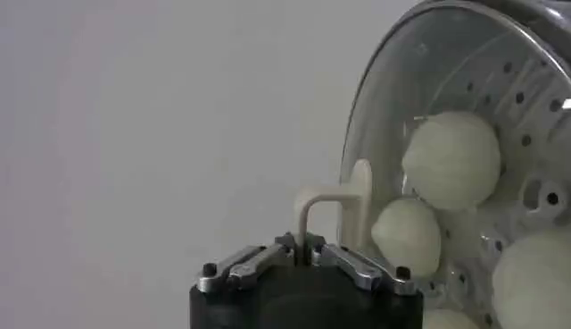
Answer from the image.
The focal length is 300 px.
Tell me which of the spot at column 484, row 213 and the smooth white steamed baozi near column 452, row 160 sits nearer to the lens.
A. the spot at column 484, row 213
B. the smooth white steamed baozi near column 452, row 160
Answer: B.
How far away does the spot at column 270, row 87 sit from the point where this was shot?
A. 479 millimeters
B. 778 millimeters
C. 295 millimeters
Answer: A.
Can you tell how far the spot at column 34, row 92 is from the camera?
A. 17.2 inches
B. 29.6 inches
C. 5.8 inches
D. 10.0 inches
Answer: A.
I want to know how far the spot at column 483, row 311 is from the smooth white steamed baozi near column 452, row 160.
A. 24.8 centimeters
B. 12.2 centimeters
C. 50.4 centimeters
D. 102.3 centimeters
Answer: B.
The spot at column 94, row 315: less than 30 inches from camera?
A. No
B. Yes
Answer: B.
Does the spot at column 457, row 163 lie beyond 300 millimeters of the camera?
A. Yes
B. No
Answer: B.
